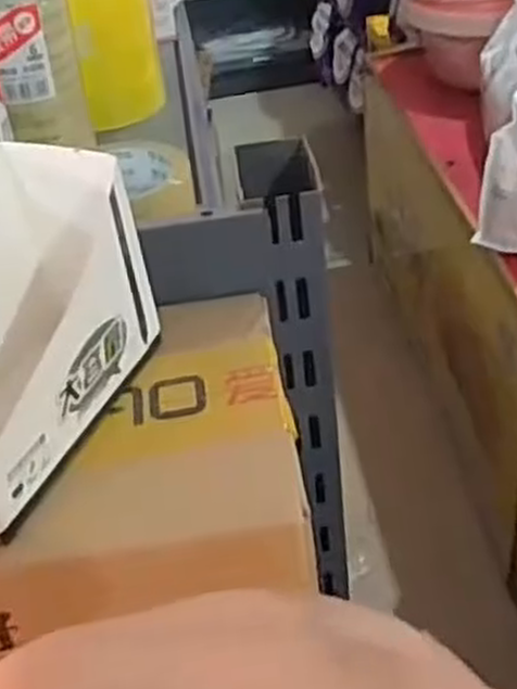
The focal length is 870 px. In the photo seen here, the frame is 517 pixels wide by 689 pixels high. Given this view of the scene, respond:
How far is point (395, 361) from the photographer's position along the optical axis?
210.3 cm

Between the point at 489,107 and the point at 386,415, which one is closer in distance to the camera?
the point at 489,107

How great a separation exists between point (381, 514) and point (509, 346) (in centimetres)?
70.2

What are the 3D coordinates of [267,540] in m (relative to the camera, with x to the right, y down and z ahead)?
(0.004, 0.073, 0.332)

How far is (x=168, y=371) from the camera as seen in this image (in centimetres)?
39.8

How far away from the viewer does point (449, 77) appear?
205.7cm

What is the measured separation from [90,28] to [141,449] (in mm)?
692

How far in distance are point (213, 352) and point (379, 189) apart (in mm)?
2012

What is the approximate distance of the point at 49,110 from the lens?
69.0 centimetres

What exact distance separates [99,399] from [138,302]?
0.154 feet

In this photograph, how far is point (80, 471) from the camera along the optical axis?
1.188ft

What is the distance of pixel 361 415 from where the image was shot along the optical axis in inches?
80.84

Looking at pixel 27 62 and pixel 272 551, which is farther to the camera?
pixel 27 62

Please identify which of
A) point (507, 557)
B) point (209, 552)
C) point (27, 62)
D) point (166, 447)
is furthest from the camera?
point (507, 557)

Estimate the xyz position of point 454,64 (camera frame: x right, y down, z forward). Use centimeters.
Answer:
(46.6, -66.4, 201.1)

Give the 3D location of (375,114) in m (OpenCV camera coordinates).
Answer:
(0.312, -0.615, 2.275)

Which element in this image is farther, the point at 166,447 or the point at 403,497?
the point at 403,497

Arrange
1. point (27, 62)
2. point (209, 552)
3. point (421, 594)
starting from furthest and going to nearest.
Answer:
point (421, 594) → point (27, 62) → point (209, 552)

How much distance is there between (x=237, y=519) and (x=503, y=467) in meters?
1.368

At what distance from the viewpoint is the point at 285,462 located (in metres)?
0.353

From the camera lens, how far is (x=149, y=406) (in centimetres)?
38.6

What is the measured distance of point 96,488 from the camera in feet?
1.164

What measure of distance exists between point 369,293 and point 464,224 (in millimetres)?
618
